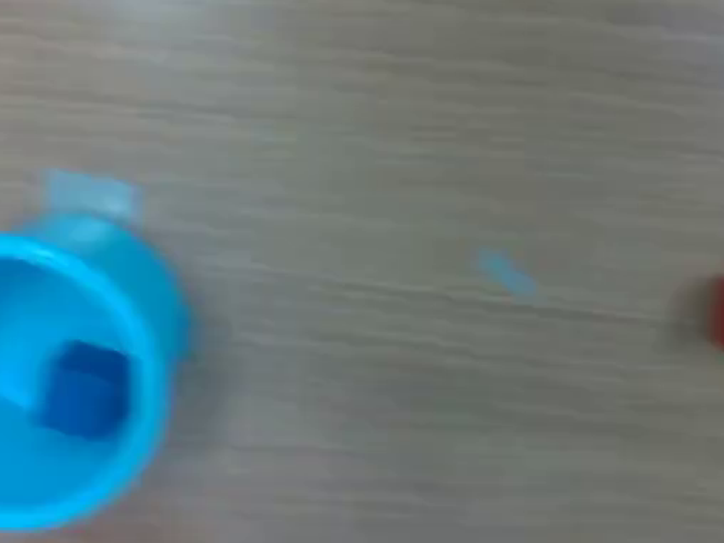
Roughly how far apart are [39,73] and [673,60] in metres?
0.22

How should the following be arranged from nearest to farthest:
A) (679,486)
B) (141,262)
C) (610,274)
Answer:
(141,262), (610,274), (679,486)

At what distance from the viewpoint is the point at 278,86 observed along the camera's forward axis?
0.31 meters

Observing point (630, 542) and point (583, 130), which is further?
point (630, 542)

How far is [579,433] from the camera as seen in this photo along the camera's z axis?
354 millimetres

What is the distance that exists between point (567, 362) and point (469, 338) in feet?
0.13

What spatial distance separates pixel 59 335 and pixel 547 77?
206 mm

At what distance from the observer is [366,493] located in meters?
0.36

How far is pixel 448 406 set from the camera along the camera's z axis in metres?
0.35

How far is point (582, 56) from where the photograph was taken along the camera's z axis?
31.0 centimetres

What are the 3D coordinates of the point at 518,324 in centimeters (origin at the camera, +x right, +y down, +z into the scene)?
(6.1, 2.1, 34.0)

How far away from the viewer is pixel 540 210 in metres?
0.33

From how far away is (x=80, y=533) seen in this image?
1.205ft

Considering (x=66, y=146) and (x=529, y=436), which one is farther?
(x=529, y=436)

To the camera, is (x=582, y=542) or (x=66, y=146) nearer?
(x=66, y=146)

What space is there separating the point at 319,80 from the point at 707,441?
0.688 ft

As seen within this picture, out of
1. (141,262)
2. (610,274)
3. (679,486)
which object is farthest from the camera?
(679,486)

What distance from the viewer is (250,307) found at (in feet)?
1.11

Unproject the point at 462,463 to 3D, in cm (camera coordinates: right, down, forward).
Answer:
(4.1, 7.9, 35.8)

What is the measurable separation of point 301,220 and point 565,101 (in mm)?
104

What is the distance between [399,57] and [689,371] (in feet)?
0.55

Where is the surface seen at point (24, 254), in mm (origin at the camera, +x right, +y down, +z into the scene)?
(-99, -5, 256)

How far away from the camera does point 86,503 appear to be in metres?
0.28
